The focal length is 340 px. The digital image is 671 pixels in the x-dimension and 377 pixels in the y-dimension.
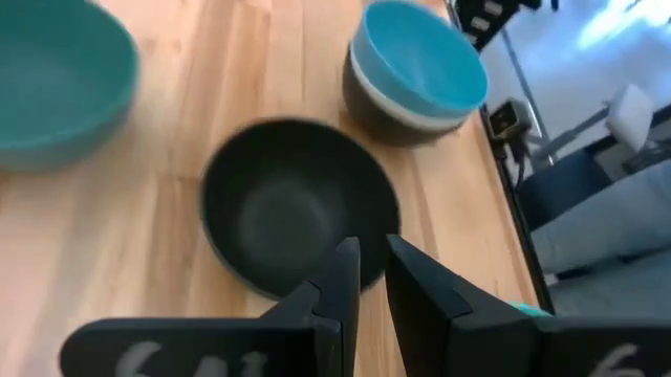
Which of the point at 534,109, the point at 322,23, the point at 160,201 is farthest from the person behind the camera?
the point at 534,109

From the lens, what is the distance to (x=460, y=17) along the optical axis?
30.95 inches

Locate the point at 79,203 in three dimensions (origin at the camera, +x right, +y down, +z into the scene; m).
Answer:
(-0.200, 0.009, 0.258)

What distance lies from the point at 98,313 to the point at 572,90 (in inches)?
130.27

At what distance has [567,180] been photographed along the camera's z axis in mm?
1217

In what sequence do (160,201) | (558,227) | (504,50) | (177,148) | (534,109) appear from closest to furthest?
(160,201) < (177,148) < (558,227) < (534,109) < (504,50)

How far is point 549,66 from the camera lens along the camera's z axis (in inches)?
107.07

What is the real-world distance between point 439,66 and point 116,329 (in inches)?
16.29

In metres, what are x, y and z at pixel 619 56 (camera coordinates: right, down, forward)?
(2.394, -1.165, 2.870)

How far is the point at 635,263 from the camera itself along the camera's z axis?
80.6 centimetres

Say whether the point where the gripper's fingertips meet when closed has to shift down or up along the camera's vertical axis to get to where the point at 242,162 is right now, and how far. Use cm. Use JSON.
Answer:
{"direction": "up", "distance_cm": 4.3}

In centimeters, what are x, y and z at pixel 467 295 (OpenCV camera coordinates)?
(2.5, 2.0, 6.6)

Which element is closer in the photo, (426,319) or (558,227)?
(426,319)

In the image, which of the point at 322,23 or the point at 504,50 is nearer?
the point at 322,23

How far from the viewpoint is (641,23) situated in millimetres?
2829

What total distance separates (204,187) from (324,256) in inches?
4.91

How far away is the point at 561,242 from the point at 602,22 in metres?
3.306

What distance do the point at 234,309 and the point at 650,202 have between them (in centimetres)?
97.0

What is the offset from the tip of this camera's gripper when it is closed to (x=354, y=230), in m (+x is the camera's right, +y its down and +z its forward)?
(0.004, 0.016, 0.200)

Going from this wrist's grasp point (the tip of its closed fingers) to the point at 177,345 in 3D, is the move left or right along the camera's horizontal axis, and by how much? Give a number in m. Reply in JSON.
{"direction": "left", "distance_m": 0.027}

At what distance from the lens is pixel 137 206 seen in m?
0.273

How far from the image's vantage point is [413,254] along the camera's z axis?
0.291ft

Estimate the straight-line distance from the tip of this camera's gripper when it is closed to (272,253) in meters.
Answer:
0.193

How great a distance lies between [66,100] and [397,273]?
1.083 feet

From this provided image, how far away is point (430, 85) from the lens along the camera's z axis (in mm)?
397

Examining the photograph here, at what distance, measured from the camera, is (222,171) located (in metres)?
0.252

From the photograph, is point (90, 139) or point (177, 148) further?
point (177, 148)
